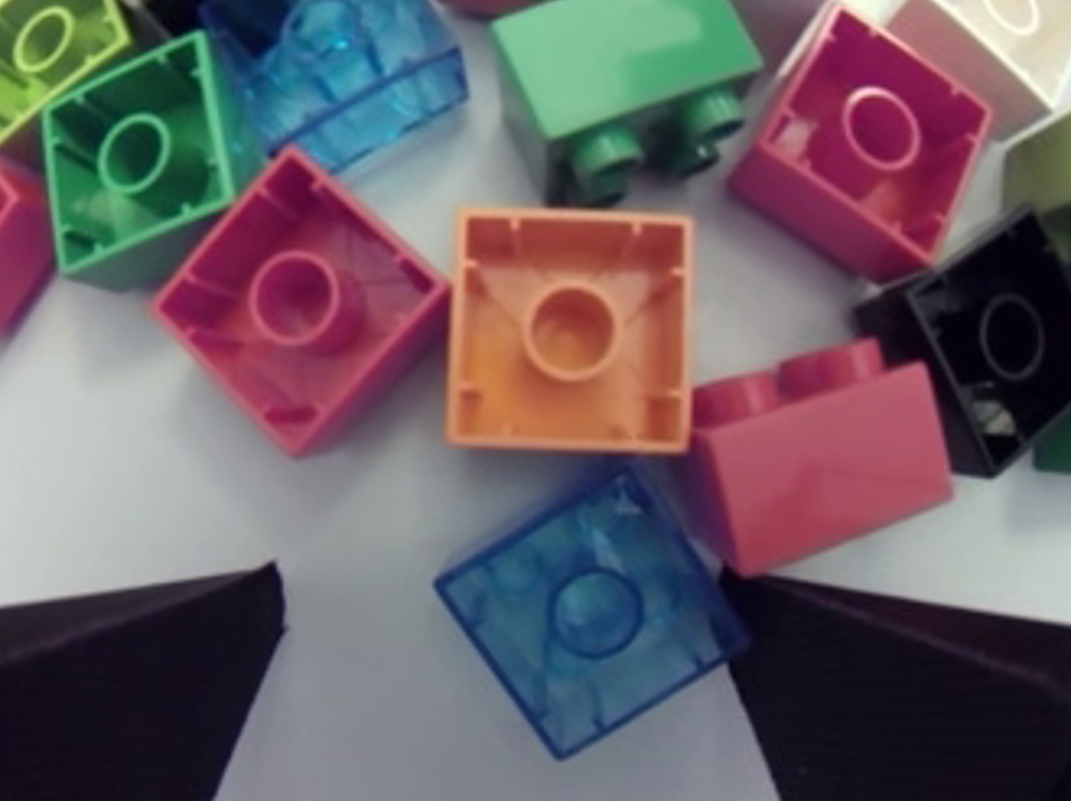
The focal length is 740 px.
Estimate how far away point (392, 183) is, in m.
0.119
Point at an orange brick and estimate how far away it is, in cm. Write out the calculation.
Pixel: (574, 275)
Edge pixels: (567, 447), (575, 213)
Apparent size = sqrt((575 - 567)^2 + (447 - 213)^2) = 234 px
Physical size: about 3.1 cm
Distance from the camera = focal length * physical size / apparent size = 740 * 3.1 / 234 = 9.8 cm
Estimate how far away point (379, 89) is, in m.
0.096
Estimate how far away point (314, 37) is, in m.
0.104
